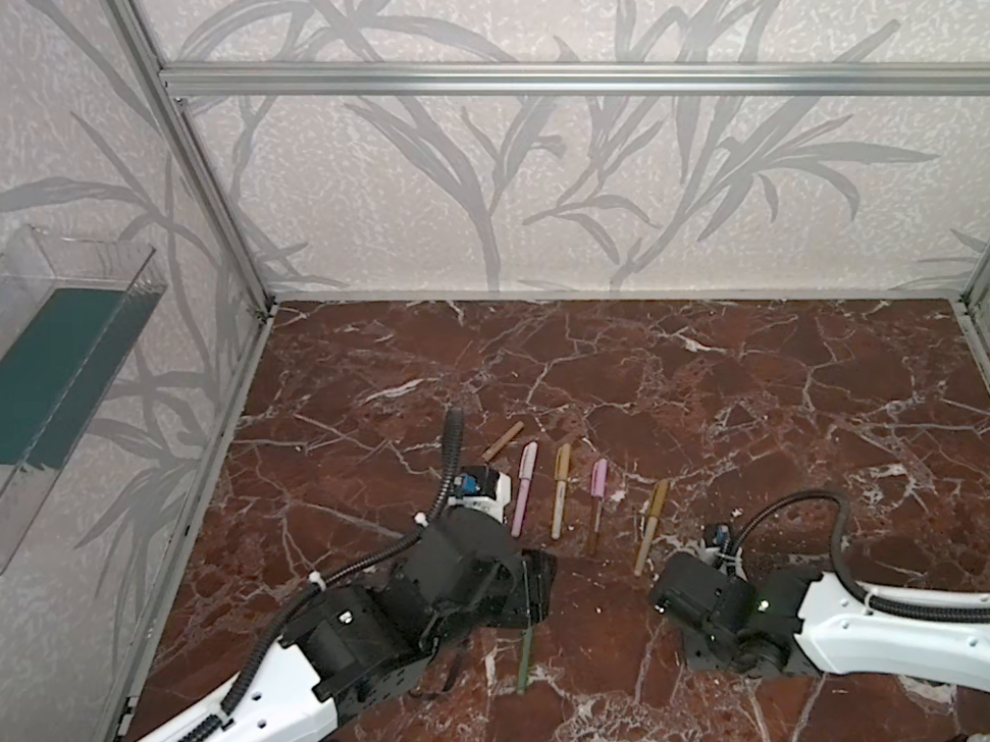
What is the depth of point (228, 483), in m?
1.017
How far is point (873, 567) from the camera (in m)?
0.948
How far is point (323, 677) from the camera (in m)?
0.505
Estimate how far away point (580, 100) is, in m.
1.016
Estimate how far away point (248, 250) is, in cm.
118.6
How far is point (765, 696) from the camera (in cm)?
84.1
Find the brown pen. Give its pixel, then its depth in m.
(513, 431), 1.068 m
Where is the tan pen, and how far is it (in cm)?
(564, 453), 103.8 cm
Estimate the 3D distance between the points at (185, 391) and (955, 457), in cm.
109.3
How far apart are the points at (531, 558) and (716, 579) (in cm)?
17.0
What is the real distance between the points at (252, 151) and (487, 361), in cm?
44.9
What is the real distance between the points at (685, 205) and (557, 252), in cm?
21.8
